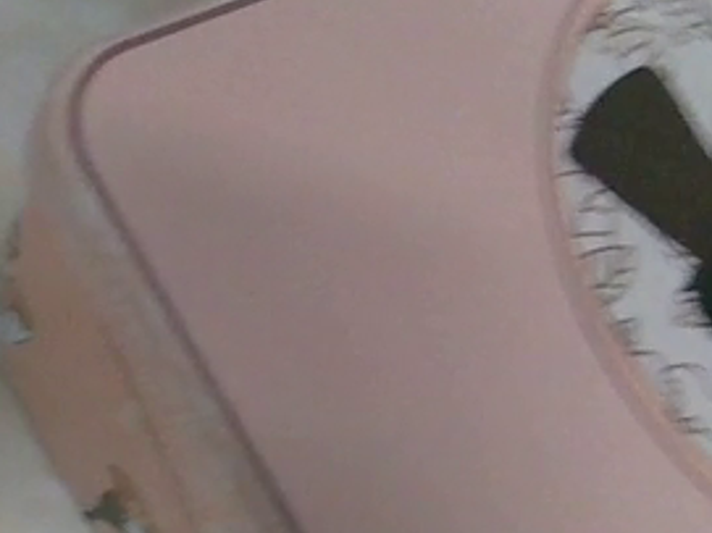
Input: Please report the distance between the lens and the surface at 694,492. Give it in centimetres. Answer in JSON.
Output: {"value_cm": 16.0}
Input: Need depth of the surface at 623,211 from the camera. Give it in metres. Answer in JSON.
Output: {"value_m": 0.173}
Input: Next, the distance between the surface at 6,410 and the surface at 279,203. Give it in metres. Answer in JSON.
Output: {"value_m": 0.090}
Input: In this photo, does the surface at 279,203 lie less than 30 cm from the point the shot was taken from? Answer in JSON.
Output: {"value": true}
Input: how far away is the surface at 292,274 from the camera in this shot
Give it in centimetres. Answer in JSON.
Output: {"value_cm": 14.1}
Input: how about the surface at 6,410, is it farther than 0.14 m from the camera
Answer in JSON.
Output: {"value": true}
